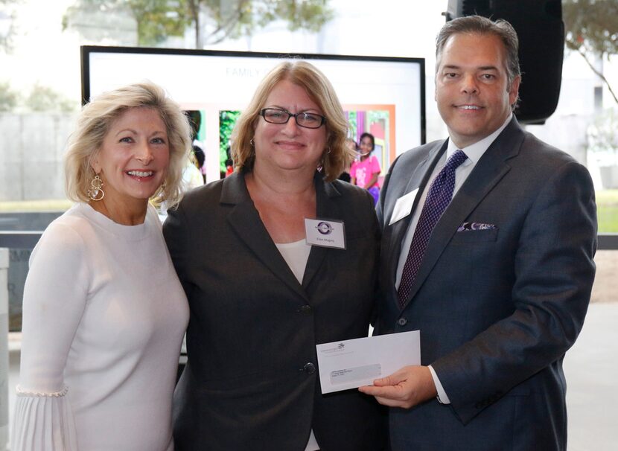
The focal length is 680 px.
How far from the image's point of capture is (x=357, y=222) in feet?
8.04

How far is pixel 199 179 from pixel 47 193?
192cm

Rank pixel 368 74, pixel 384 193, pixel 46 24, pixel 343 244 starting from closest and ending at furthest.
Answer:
pixel 343 244
pixel 384 193
pixel 368 74
pixel 46 24

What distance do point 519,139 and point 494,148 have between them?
0.09m

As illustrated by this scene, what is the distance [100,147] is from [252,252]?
575mm

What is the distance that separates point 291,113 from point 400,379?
0.96 metres

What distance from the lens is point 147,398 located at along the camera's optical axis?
209 centimetres

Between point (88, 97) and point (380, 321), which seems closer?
point (380, 321)

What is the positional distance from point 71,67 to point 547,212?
12.1 ft

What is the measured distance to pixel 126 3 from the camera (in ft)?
15.8

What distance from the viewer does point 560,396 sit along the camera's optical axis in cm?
222

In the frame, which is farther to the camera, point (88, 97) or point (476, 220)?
point (88, 97)

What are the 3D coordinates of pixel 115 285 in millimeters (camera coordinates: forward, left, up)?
(2008, 568, -176)

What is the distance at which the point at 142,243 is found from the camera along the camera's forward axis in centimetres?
217

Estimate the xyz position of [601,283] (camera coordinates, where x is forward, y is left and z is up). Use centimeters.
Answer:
(493, -212, -42)

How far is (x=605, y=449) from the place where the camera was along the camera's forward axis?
14.9ft

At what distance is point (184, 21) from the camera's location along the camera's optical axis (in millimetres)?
4941

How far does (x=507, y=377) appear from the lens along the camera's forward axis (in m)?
2.05

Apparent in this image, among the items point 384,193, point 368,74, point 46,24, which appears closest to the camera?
point 384,193

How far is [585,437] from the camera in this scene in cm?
460

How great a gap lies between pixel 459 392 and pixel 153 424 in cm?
94

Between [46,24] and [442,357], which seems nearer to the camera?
[442,357]

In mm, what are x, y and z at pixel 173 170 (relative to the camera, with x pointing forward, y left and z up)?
(2320, 462, 186)
